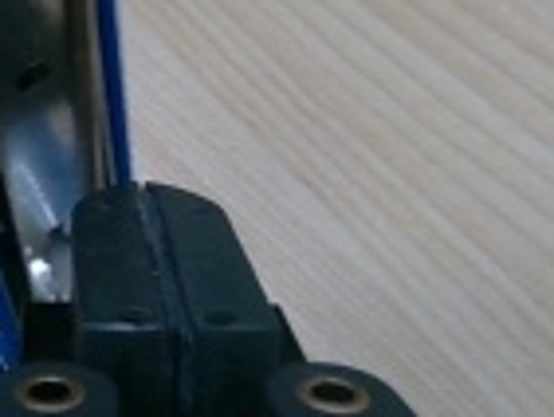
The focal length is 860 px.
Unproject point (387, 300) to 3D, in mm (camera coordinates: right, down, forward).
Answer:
(22, 20, 196)

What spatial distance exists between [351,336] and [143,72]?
0.311ft

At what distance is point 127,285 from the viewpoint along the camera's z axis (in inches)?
3.36

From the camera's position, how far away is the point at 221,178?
0.700ft

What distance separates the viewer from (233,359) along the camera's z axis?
0.264ft

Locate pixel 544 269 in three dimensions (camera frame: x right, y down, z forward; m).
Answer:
(0.055, 0.013, 0.203)

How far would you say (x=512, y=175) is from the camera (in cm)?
21.9

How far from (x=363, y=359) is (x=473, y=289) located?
0.100ft

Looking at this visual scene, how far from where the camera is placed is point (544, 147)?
22.5 centimetres

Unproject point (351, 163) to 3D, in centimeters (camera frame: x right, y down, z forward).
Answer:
(1.7, -1.1, 21.9)

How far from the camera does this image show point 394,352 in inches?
7.40

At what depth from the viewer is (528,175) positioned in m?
0.220

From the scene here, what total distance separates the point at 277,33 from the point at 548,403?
12.0 cm

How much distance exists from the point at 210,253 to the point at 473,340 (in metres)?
0.110

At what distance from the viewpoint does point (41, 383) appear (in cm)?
7.1

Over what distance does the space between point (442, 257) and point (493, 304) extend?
0.015m

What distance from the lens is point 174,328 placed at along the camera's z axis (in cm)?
8.0

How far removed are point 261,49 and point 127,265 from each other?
0.162 m
